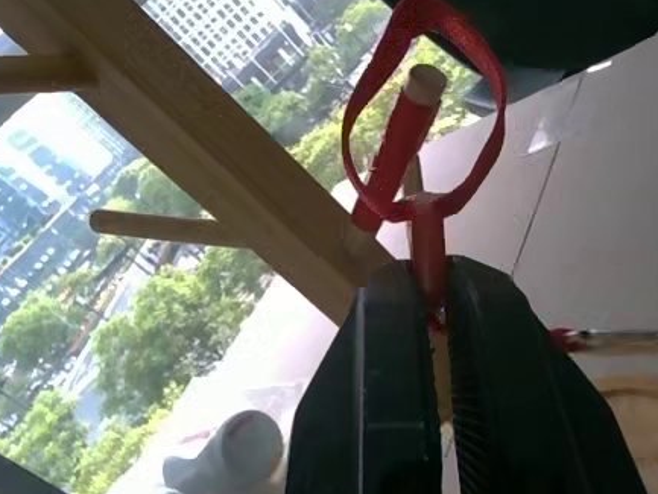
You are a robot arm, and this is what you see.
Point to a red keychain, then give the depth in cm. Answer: (417, 102), 9.7 centimetres
